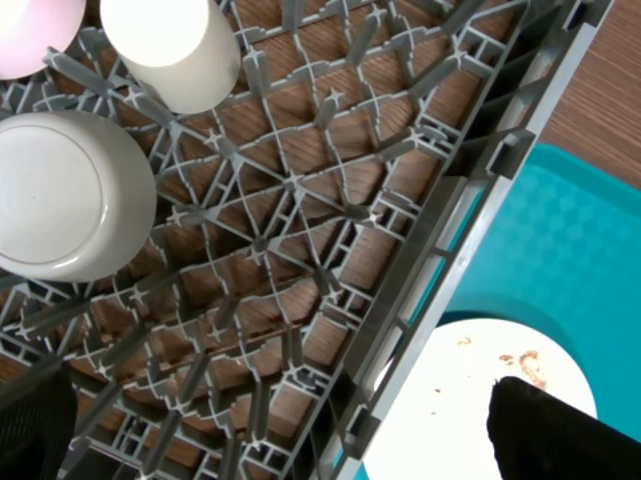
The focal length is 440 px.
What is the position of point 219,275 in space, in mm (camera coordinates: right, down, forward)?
(-80, 28, 338)

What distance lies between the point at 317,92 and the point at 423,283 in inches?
6.47

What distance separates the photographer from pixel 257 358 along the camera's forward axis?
0.349 m

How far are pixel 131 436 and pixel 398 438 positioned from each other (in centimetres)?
21.8

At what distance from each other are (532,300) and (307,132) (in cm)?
22.8

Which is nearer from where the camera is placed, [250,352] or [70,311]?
[70,311]

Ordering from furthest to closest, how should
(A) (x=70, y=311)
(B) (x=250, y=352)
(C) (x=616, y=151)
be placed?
1. (C) (x=616, y=151)
2. (B) (x=250, y=352)
3. (A) (x=70, y=311)

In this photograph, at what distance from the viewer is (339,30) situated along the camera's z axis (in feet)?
1.081

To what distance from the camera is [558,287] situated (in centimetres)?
37.1

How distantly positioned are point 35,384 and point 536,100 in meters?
0.276

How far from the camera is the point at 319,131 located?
1.110 feet

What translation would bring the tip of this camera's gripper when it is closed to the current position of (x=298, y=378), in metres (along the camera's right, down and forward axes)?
(-0.009, 0.077, 0.254)

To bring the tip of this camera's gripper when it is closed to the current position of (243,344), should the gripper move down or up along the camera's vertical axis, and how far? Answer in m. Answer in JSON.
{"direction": "down", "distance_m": 0.049}

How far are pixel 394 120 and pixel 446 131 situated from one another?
0.040 meters

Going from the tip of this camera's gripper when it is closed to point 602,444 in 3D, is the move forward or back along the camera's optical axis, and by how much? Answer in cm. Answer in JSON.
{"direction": "back", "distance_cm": 2.6}

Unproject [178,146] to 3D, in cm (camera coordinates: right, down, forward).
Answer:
(-10.9, -7.2, 32.3)

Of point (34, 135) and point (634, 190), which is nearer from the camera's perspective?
point (34, 135)

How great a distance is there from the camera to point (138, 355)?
1.107 feet

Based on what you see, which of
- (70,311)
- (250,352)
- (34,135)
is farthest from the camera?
(250,352)

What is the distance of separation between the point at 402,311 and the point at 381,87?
17.2 cm

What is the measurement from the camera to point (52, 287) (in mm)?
320

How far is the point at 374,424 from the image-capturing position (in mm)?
264

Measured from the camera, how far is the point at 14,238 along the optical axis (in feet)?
0.783

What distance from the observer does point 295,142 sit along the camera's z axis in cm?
33.8

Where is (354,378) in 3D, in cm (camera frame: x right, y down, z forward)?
(2.3, 9.8, 31.0)

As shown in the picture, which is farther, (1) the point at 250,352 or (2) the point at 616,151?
(2) the point at 616,151

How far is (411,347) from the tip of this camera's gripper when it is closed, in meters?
0.179
